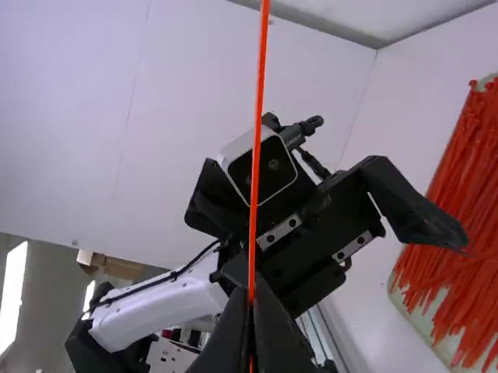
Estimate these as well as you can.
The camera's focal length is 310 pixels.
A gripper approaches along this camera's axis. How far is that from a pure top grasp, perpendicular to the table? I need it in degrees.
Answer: 83°
